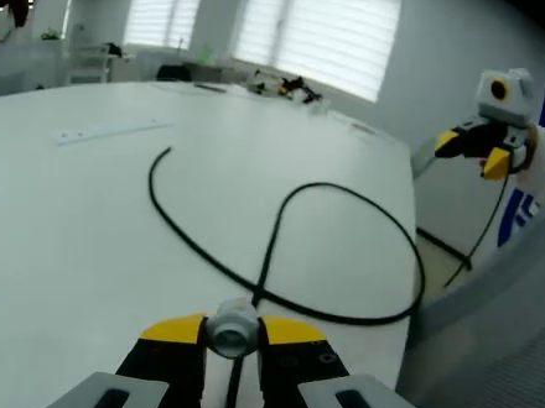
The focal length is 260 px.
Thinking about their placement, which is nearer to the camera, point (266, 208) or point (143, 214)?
point (143, 214)

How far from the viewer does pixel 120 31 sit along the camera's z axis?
302.4 cm

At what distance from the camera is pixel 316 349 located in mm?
78

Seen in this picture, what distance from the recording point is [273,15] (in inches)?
85.99

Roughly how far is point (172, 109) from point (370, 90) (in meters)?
1.995

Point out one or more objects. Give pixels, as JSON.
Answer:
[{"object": "small silver cable gland", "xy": [233, 327]}]

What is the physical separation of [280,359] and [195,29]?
3.444 meters

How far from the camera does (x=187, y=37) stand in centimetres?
266.0

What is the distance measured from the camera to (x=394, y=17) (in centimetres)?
172.5

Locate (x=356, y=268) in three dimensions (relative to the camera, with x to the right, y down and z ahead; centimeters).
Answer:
(10.5, 7.9, 30.5)

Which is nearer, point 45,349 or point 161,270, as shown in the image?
point 45,349

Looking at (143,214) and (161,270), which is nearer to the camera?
(161,270)

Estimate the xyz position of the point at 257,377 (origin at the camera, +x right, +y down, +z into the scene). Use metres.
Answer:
(-0.006, 0.124, 0.158)

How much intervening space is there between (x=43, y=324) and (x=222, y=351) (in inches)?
5.83

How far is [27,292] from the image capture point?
0.132 m

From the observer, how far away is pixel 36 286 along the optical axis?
0.140 meters

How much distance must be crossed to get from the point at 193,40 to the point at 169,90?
7.652ft

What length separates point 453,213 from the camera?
209.3 centimetres
